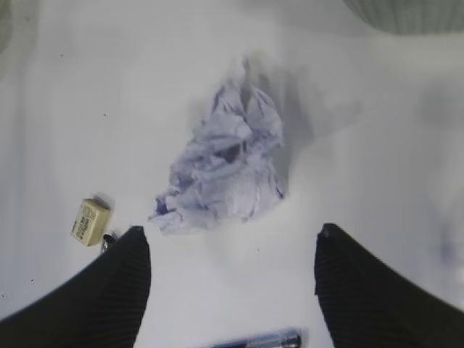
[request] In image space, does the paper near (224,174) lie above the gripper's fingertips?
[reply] yes
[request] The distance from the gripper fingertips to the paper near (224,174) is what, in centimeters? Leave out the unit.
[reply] 8.5
